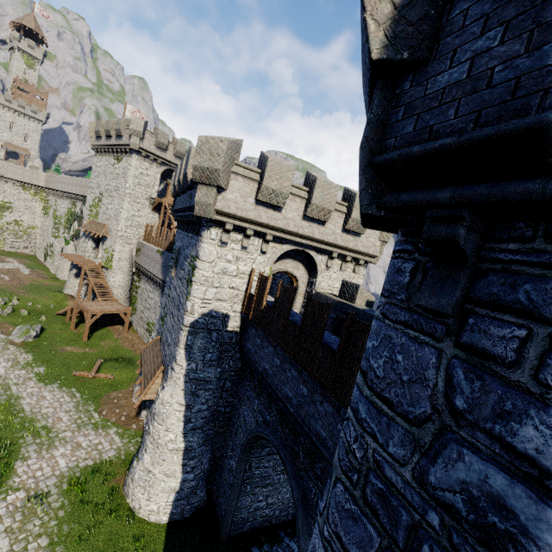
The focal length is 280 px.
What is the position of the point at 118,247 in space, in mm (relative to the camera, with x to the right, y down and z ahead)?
(-18410, -3379, 32281)

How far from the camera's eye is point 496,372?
2.05 meters

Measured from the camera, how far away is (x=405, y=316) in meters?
2.78

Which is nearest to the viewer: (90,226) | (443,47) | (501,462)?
(501,462)

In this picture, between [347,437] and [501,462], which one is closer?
[501,462]

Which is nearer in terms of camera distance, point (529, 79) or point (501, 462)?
point (529, 79)

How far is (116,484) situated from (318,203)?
1719 cm

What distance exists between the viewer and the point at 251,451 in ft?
40.4

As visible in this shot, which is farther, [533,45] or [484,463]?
[484,463]

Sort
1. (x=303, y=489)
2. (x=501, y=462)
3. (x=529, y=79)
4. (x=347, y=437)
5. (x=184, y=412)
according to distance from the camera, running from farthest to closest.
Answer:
(x=184, y=412), (x=303, y=489), (x=347, y=437), (x=501, y=462), (x=529, y=79)

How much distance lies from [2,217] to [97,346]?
41938 millimetres

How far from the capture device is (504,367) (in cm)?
201

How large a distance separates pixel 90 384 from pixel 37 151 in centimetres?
8722

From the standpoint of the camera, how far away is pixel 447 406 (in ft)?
7.55

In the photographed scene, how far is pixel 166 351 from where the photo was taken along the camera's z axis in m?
15.2

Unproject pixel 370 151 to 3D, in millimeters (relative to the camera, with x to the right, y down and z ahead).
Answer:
(973, -1284, 2844)

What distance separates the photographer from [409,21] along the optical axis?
2.50 meters

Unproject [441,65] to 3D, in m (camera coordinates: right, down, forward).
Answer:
(1.41, -1.80, 2.35)

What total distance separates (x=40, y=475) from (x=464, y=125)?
66.5 feet

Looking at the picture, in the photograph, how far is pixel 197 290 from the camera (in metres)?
12.4

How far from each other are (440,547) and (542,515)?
0.87 metres

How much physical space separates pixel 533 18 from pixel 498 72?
308 millimetres

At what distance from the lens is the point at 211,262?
1241cm
